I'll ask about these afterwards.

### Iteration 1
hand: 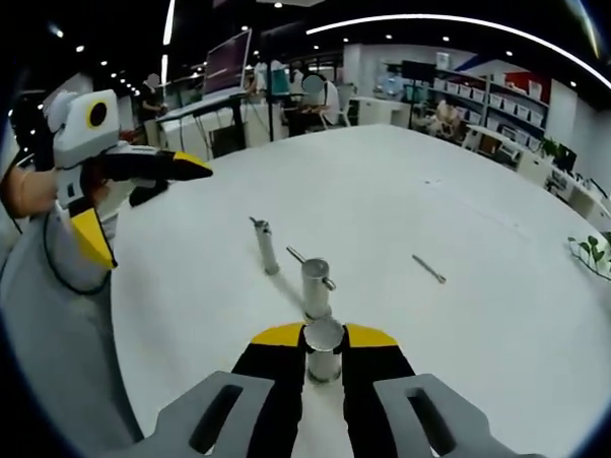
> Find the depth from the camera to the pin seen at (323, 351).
9.3 centimetres.
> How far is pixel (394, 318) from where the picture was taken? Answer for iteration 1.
17.4 centimetres.

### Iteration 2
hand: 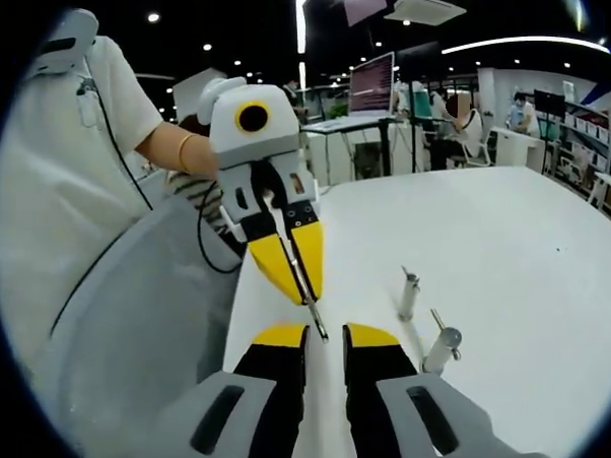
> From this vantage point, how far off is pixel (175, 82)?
314.0 centimetres.
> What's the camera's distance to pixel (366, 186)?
56.3 centimetres.
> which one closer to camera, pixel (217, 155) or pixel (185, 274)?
Pixel (217, 155).
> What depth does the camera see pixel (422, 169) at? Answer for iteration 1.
46.6 centimetres.
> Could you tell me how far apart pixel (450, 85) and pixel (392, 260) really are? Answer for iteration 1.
548.1 centimetres.

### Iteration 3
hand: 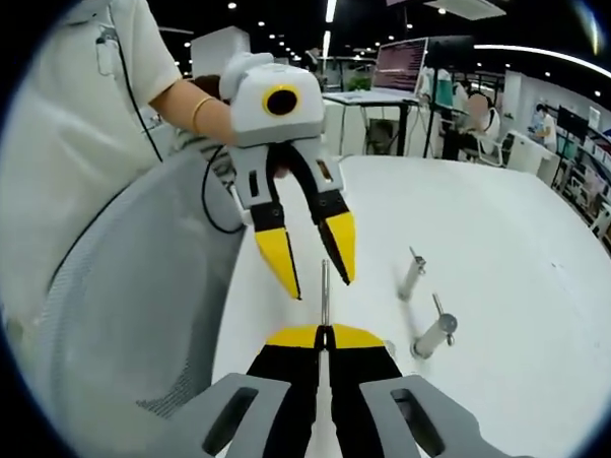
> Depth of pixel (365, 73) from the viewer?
416.6 centimetres.
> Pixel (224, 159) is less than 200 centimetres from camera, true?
Yes.

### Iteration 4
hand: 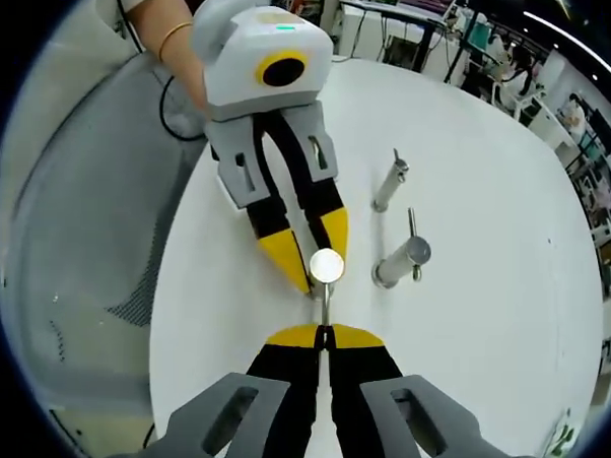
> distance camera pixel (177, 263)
17.9 centimetres.
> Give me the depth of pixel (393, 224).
20.2 centimetres.
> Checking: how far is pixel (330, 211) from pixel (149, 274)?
28.2 centimetres.

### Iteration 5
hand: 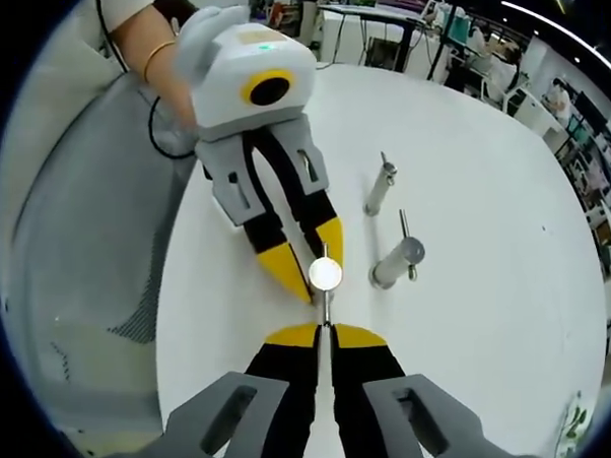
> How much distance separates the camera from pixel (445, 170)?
25.3 centimetres.

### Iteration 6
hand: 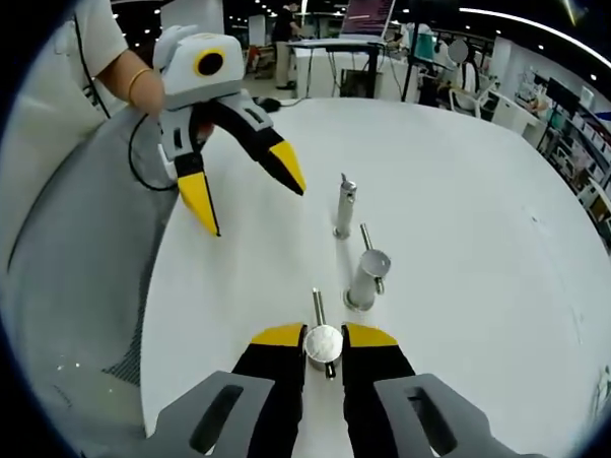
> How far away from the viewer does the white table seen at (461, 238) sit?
20.8 centimetres.
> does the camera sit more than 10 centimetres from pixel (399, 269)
Yes.
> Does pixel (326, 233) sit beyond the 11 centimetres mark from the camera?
Yes.
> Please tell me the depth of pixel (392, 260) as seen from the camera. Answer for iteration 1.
23.4 centimetres.
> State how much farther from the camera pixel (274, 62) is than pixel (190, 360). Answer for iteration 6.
314.8 centimetres.
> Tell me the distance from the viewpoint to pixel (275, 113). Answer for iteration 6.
44.0 centimetres.
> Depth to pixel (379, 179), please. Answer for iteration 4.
22.7 centimetres.
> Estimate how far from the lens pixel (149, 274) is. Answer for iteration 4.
25.2 centimetres.
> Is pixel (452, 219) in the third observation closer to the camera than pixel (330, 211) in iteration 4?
No.
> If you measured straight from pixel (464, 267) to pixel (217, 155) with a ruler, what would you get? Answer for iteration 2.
33.5 centimetres.
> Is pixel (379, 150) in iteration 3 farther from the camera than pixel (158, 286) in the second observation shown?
Yes.
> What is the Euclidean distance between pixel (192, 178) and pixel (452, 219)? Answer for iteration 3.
44.6 centimetres.
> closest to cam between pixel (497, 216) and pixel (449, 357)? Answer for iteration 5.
Pixel (449, 357).
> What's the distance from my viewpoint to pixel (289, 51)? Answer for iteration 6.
253.2 centimetres.
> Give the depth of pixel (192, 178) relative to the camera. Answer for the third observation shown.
28.4 centimetres.
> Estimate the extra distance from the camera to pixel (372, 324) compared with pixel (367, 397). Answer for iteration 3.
15.9 centimetres.
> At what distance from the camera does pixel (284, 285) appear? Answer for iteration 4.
17.5 centimetres.
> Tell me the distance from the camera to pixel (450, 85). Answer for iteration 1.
324.8 centimetres.
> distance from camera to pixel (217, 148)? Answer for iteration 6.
34.8 centimetres.
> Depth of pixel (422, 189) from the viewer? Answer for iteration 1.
37.6 centimetres.
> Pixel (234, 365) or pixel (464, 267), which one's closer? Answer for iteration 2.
Pixel (234, 365).
